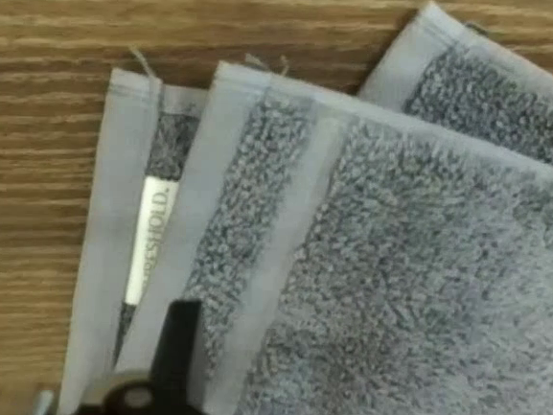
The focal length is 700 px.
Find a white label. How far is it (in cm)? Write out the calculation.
Pixel: (156, 188)
Edge pixels: (141, 296), (162, 179)
Apparent size = √((162 - 141)² + (296 - 179)²) = 119 px
True size ≈ 4.2 cm
Distance from the camera = focal length × true size / apparent size = 700 × 4.2 / 119 = 24.7 cm
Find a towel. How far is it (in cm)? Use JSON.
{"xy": [450, 78], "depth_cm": 22.6}
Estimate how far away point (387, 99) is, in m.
0.229
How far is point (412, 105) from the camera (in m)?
0.229
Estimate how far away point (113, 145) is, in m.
0.228
